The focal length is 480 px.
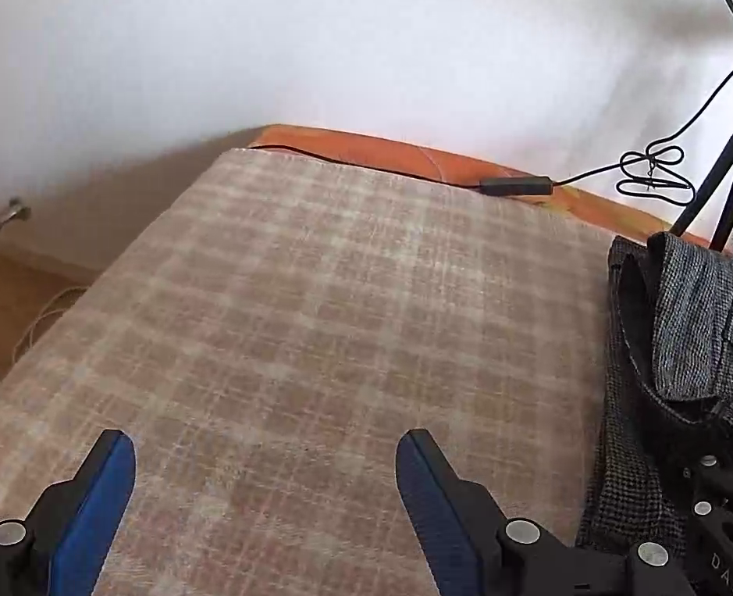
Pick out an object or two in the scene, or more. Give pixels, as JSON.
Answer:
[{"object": "pants", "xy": [697, 324]}]

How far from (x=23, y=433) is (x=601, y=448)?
28.5cm

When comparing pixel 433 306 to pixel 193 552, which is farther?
pixel 433 306

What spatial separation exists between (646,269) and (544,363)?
10.3cm

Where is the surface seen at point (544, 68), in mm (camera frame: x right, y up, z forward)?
(184, 220, 411)

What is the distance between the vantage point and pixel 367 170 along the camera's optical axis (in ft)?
1.36

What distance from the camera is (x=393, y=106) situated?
471 millimetres

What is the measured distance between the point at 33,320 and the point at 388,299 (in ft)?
2.23

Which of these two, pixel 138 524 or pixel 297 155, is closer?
pixel 138 524

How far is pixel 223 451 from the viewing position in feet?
0.64

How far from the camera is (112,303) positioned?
255 mm

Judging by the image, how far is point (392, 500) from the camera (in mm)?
191

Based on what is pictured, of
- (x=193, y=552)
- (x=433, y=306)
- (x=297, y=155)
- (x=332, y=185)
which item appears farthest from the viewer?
(x=297, y=155)

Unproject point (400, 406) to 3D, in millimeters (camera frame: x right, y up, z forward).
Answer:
(18, -52, 229)

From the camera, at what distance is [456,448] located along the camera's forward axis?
21.5 cm

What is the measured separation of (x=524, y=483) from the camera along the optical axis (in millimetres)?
205

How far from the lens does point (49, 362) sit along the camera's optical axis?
0.705ft

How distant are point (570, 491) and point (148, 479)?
7.66 inches
